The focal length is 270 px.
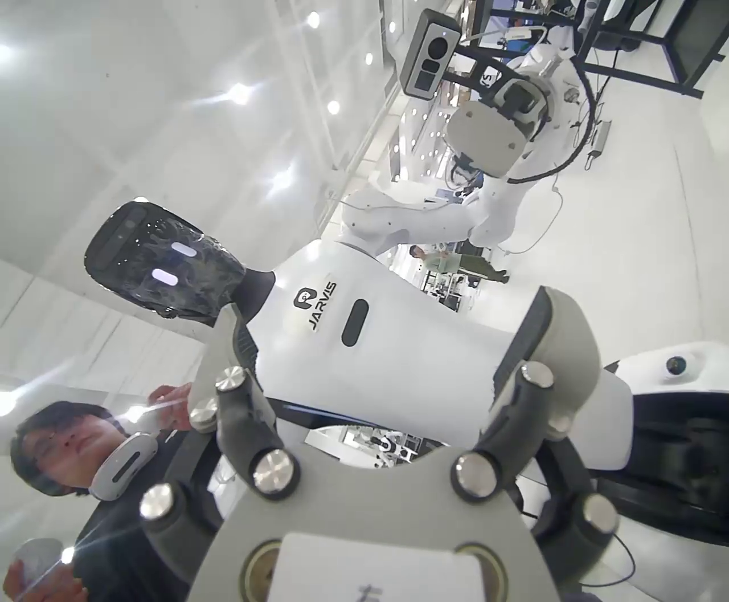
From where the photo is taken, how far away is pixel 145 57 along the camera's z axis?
8.056ft

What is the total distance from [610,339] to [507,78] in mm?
1606

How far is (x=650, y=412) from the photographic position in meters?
0.66

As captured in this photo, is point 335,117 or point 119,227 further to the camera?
point 335,117

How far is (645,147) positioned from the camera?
148.8 centimetres

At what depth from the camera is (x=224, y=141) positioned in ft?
11.37

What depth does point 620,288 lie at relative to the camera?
1391 mm

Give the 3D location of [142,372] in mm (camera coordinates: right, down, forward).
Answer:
(-3074, 1157, 3428)

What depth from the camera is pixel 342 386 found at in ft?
1.20

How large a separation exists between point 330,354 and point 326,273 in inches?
4.69

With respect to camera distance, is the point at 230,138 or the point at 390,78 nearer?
the point at 230,138

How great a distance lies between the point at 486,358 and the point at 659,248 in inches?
57.21

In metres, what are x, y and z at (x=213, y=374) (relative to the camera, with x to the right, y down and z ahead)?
(-0.054, 0.030, 0.089)

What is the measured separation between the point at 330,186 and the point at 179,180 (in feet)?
9.36

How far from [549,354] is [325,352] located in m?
0.31

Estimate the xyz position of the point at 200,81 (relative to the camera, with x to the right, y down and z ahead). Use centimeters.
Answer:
(-199.0, -235.6, 296.1)

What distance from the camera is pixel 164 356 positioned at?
142.94 inches

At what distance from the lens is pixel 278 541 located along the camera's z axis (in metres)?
0.05

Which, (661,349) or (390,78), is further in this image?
(390,78)

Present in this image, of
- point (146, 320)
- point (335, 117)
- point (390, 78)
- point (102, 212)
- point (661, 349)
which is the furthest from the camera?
point (390, 78)

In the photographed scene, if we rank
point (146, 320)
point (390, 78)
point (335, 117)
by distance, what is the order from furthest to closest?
point (390, 78) > point (335, 117) > point (146, 320)

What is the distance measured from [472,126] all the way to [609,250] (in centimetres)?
185.1

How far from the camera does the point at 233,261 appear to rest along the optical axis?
0.47m
